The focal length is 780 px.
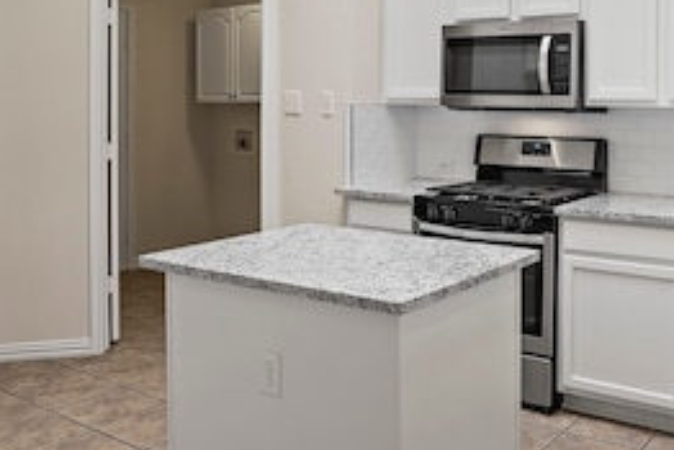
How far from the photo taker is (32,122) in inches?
179

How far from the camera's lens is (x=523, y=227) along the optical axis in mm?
3515

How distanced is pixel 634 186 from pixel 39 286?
125 inches

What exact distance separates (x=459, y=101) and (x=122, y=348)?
234 cm

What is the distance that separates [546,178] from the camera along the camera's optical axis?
4024 millimetres

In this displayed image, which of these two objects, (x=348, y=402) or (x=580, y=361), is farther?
(x=580, y=361)

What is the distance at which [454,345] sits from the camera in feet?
7.33

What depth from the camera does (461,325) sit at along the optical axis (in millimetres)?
2254

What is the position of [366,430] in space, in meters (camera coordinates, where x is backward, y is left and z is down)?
(-2.15, -0.09, 0.52)

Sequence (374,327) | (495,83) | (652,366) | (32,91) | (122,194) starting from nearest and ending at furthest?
(374,327) < (652,366) < (495,83) < (32,91) < (122,194)

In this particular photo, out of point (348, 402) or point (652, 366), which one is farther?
point (652, 366)

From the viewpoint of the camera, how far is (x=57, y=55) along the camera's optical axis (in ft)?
14.7

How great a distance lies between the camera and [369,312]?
6.86 ft

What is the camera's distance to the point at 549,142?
3992 mm

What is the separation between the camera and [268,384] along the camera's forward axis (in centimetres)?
236

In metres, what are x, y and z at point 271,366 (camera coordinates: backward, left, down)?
(-2.34, 0.16, 0.38)

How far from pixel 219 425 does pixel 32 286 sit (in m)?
2.51

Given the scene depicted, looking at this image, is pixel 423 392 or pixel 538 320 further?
pixel 538 320

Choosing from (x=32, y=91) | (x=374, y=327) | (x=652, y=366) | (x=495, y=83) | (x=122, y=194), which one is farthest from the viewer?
(x=122, y=194)

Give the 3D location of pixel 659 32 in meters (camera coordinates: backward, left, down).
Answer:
(-3.27, -1.45, -0.86)

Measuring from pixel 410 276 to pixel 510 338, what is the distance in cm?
46

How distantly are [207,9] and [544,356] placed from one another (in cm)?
408

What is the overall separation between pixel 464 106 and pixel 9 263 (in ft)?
8.29
